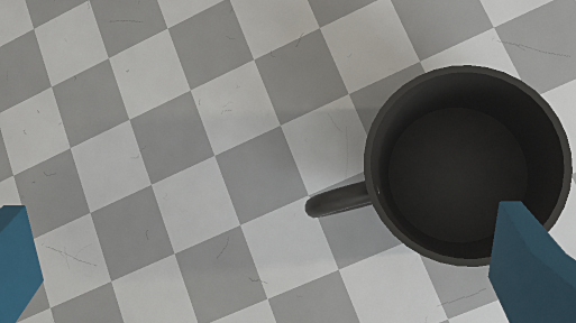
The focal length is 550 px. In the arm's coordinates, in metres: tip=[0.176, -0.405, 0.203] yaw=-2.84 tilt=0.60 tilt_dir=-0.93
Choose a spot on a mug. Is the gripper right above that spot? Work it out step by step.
Mug: at (458, 163)
Going straight down, the gripper lands at: (372, 216)
Error right in the image ≈ 0.050 m
Error up in the image ≈ 0.029 m
Image right, in the arm's axes = (cos(yaw), sin(yaw)) = (cos(-2.84), sin(-2.84)) = (-0.955, -0.297)
Image up, in the arm's axes = (-sin(yaw), cos(yaw)) = (0.297, -0.955)
Move = error right × image right + error up × image up = 0.050 × (-0.955, -0.297) + 0.029 × (0.297, -0.955) = (-0.039, -0.043) m
Target = tip + move = (0.176, -0.405) + (-0.039, -0.043) = (0.137, -0.448) m
Length of the move = √((-0.039)² + (-0.043)²) = 0.058 m
Lined up (within 0.02 m)? 0.058 ≥ 0.02, so no
